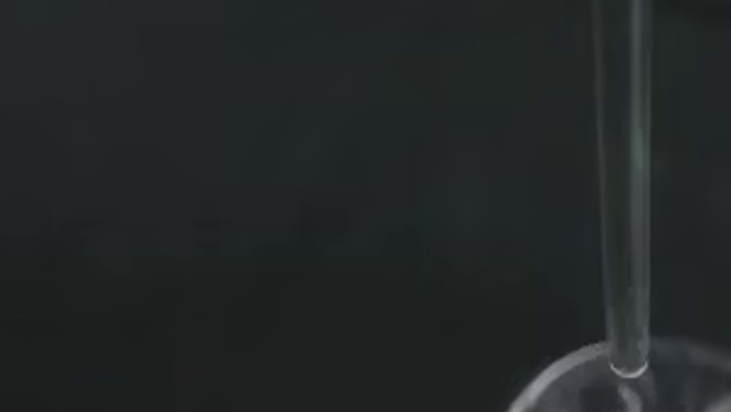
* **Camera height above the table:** 37 cm
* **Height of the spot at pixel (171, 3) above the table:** 0 cm
